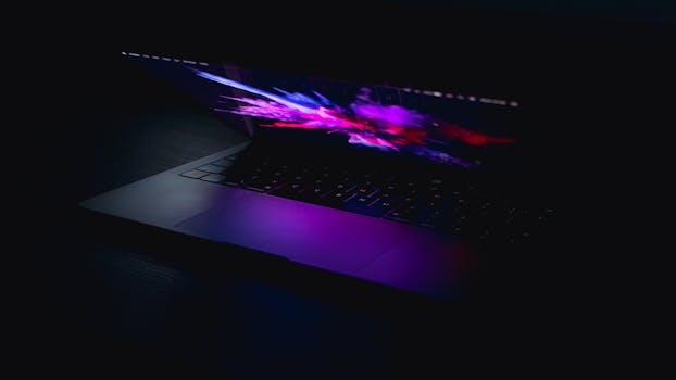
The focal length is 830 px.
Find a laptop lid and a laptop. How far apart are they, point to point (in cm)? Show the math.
Laptop lid: pixel (358, 116), depth ≈ 60.5 cm
Laptop: pixel (348, 176), depth ≈ 62.4 cm
Gap across the image ≈ 4.4 cm
Depth gap = 62.4 − 60.5 = 1.9 cm
Total distance = √(gap across the image² + depth gap²) = √(4.4² + 1.9²) = 4.8 cm
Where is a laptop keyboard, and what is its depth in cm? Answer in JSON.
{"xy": [384, 197], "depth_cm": 58.9}
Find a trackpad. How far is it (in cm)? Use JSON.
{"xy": [293, 230], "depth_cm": 53.9}
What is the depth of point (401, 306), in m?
0.478
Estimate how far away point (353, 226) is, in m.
0.547
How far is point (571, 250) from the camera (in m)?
0.518
